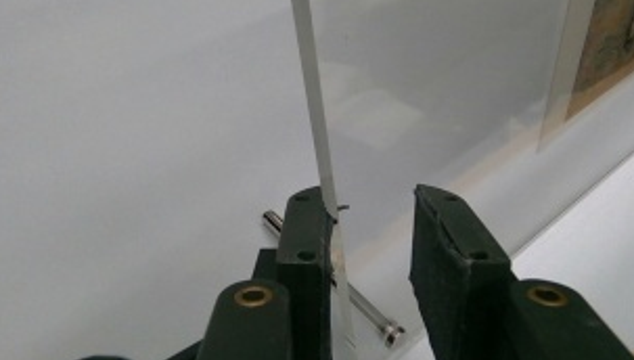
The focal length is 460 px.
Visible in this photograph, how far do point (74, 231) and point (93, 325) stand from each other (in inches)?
1.52

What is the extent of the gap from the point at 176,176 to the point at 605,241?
17.7cm

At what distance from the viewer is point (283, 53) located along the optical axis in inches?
9.24

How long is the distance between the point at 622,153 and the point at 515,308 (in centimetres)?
18.8

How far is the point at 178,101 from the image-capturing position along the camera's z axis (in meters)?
0.211

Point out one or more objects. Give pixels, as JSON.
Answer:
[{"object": "metal pin", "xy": [367, 315]}]

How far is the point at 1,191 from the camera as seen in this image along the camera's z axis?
0.176m

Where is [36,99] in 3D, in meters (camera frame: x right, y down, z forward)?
(-0.126, -0.036, 0.206)

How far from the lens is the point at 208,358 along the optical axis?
0.199 feet

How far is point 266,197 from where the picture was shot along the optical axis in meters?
0.182

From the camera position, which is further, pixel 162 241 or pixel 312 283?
pixel 162 241

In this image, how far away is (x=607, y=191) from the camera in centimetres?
19.8

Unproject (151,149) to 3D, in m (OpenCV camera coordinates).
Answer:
(-0.070, -0.013, 0.193)

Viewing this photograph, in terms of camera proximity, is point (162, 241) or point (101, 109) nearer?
point (162, 241)

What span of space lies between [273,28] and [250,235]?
12.7 cm

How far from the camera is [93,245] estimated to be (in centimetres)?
16.5

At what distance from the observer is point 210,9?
0.829ft

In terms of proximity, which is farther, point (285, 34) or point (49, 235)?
point (285, 34)
